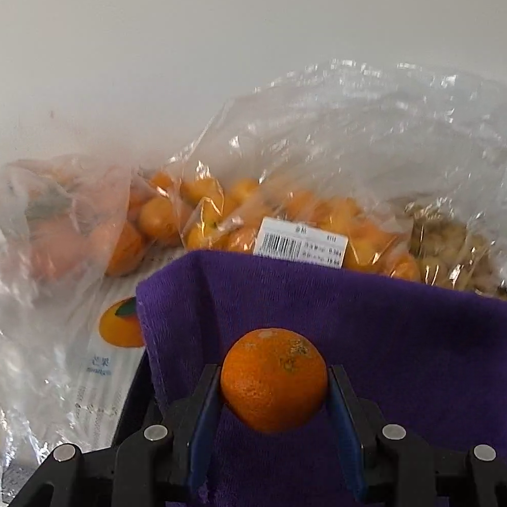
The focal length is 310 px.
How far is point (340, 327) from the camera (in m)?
0.175
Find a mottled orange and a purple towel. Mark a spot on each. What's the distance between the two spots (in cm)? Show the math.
Mottled orange: at (273, 385), depth ≈ 9.7 cm
Purple towel: at (431, 347), depth ≈ 17.4 cm
Difference across the image ≈ 9.8 cm
Depth difference = 17.4 − 9.7 = 7.7 cm
Straight-line distance = √(difference across the image² + depth difference²) = √(9.8² + 7.7²) = 12.5 cm
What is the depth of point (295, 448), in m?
0.137
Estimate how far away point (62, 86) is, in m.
0.192
